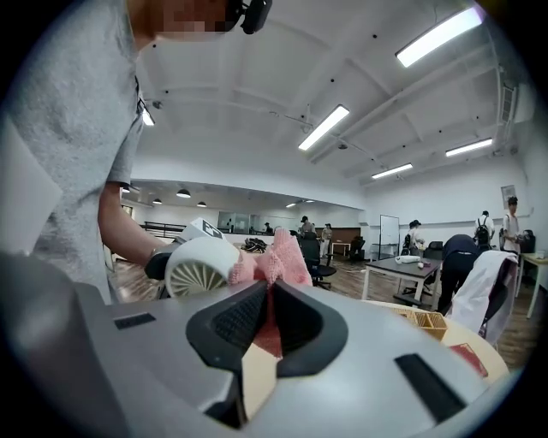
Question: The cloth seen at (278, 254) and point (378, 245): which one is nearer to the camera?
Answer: the cloth seen at (278, 254)

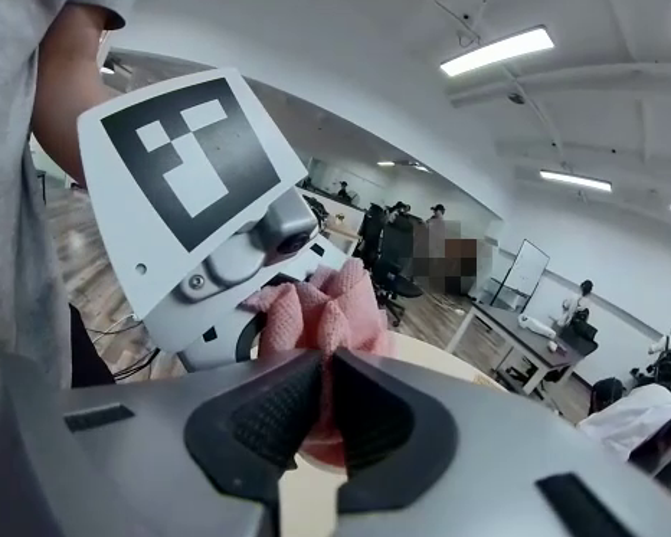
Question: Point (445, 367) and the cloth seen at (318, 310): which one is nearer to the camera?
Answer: the cloth seen at (318, 310)

